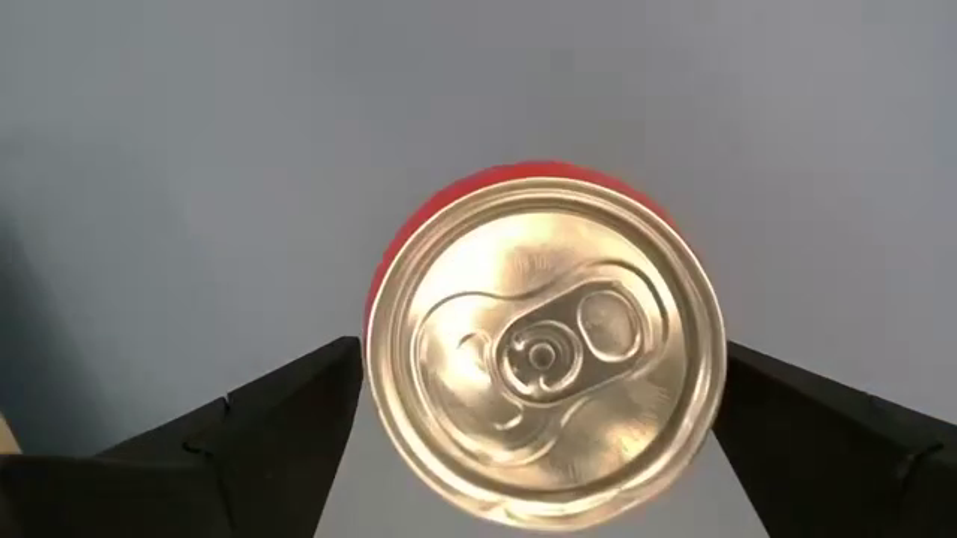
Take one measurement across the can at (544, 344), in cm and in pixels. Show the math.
Actual size ≈ 6.3 cm
Endpoints: (383, 422), (701, 269)
Size in pixels = √((701 - 383)² + (422 - 269)²) = 353 px
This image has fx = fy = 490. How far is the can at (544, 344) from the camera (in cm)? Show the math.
Depth = focal length · actual size / size in pixels = 490 · 6.3 / 353 = 8.7 cm
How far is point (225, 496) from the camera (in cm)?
6.0
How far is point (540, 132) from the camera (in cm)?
19.2
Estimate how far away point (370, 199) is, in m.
0.197
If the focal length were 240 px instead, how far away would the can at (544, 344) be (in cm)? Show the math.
Depth = focal length · actual size / size in pixels = 240 · 6.3 / 353 = 4.3 cm
